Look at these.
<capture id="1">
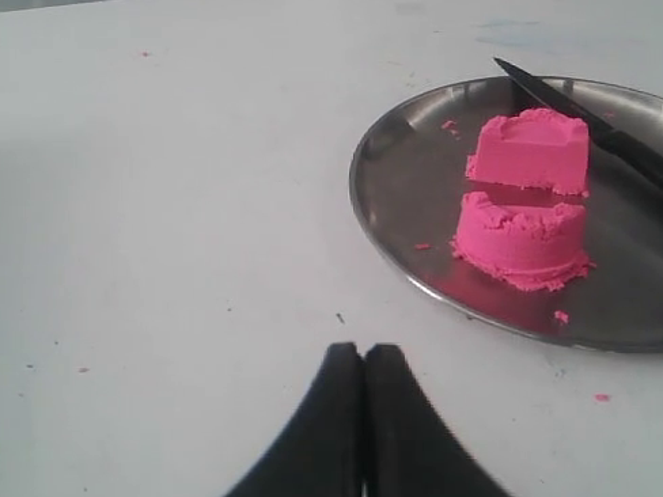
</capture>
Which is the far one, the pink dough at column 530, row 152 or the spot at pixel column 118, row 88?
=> The spot at pixel column 118, row 88
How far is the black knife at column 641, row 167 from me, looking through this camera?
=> 40.2 centimeters
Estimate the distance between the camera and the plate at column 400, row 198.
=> 39.6 centimeters
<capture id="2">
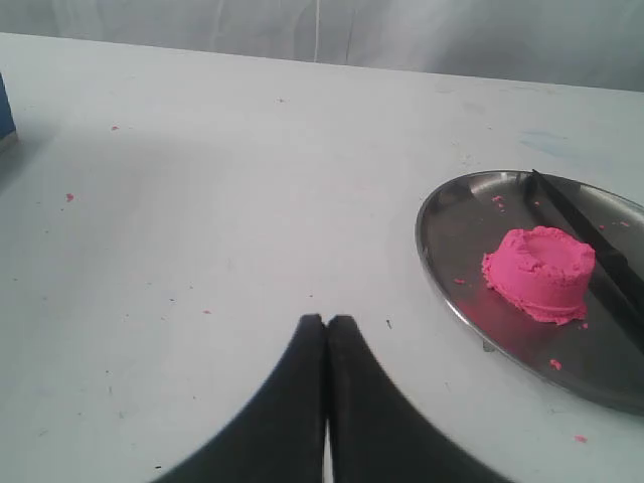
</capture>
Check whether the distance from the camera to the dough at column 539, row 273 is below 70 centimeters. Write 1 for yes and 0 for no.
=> 1
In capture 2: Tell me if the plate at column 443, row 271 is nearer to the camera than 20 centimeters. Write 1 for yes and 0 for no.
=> 0
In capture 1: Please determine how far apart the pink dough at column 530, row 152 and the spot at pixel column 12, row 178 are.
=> 31.9 centimeters
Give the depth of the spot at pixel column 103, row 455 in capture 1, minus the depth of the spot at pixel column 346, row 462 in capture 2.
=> 21.3 centimeters
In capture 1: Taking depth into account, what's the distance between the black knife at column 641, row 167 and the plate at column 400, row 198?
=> 15.0 centimeters
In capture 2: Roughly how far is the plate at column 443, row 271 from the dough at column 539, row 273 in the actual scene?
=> 6.6 centimeters
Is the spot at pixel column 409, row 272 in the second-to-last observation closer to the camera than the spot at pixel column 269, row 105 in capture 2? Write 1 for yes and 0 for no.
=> 1
